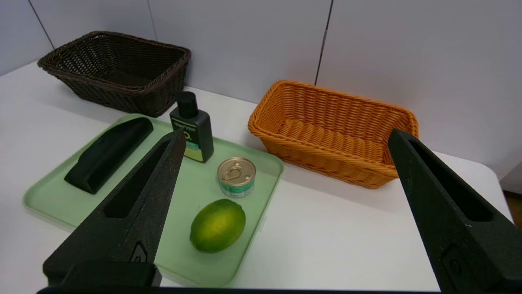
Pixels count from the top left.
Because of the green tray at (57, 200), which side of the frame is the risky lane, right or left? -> left
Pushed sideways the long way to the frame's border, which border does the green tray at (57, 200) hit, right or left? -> right
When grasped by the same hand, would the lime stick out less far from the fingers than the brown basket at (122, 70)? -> yes
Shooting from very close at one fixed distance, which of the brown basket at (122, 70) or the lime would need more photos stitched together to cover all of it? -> the brown basket
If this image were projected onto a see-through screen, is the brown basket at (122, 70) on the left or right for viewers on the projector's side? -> left
